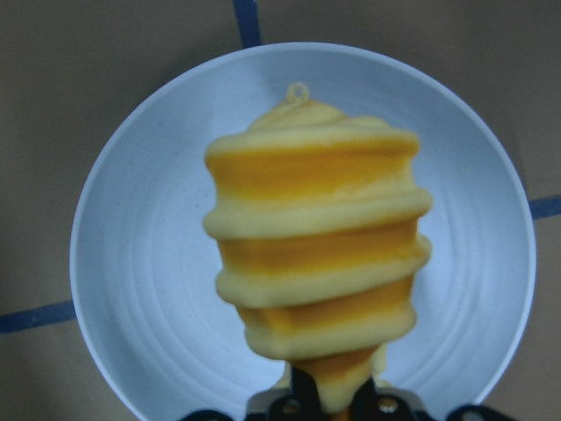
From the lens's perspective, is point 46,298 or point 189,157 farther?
point 46,298

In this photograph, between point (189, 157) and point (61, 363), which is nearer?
point (189, 157)

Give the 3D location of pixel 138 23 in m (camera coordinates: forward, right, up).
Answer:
(0.194, -0.061, 0.080)

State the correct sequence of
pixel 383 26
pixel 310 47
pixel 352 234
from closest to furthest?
pixel 352 234
pixel 310 47
pixel 383 26

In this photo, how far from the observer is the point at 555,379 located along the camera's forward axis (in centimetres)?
23.3

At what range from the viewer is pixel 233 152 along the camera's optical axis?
110 mm

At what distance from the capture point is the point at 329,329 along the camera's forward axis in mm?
111

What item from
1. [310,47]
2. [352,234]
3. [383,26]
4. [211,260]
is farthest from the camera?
[211,260]

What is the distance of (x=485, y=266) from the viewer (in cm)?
20.7

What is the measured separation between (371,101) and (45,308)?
0.607 feet

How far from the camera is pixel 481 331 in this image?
210 mm

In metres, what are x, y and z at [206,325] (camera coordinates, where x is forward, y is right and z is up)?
(0.225, -0.036, -0.056)

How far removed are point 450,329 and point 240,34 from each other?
16.9 cm

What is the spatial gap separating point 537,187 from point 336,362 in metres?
0.149

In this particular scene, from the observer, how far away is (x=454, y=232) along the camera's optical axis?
0.211 meters

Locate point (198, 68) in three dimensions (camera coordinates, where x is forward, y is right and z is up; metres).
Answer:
(0.174, -0.032, 0.054)

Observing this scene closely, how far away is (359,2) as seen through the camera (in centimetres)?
19.0

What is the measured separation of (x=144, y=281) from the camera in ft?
0.710

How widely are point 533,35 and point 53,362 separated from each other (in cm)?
27.6

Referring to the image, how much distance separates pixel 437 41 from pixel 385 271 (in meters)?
0.128

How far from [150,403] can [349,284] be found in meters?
0.148

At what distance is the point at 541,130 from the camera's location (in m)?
0.202
